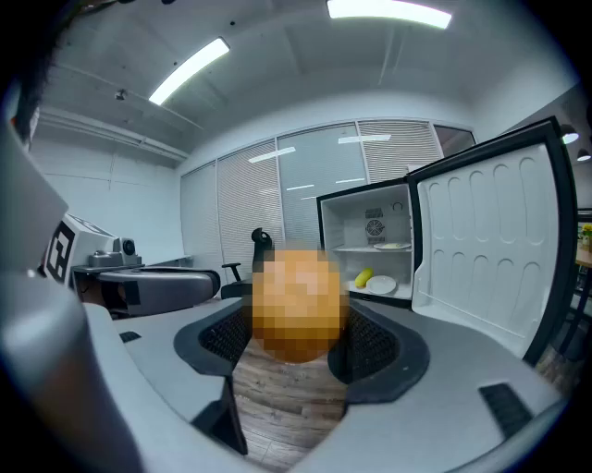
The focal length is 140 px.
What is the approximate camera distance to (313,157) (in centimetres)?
162.6

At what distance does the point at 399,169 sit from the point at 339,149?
2.519 feet

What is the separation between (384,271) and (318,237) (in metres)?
1.07

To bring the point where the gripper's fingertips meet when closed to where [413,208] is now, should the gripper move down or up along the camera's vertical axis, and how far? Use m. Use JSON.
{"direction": "up", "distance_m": 0.127}

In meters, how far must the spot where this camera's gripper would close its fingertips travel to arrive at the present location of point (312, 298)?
0.04

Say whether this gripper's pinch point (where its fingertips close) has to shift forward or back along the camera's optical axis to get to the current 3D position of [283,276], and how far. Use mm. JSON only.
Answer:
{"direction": "back", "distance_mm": 26}

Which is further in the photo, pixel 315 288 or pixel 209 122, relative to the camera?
pixel 209 122

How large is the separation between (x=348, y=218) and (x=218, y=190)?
2.10 m

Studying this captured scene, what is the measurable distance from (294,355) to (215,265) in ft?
8.35

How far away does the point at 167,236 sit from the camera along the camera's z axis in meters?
2.10

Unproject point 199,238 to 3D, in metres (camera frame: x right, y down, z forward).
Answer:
(-1.767, 0.102, 2.229)

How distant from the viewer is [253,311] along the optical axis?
0.07 meters

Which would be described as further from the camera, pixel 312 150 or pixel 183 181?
pixel 183 181

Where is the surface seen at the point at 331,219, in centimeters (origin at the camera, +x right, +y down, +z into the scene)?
(17.2, -6.9, 67.9)

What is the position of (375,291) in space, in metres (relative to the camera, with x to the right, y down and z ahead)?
(0.311, 0.233, 0.490)

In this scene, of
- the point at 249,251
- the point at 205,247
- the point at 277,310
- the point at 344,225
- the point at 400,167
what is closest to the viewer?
the point at 277,310

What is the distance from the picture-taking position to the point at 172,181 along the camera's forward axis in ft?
7.17

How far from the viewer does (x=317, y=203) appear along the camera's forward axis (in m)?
0.65

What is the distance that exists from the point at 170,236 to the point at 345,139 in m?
3.36

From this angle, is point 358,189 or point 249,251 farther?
point 249,251

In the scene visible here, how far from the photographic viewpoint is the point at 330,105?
1495 millimetres

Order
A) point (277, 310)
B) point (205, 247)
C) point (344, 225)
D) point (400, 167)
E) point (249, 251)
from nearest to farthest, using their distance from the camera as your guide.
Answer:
point (277, 310) → point (344, 225) → point (400, 167) → point (249, 251) → point (205, 247)

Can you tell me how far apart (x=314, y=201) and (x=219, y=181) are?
158.2 cm

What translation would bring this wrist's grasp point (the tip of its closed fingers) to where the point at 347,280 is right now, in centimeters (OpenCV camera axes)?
(25.8, 18.3, 54.7)

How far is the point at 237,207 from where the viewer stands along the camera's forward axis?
1956 mm

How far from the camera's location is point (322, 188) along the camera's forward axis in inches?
64.04

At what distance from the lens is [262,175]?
181.8cm
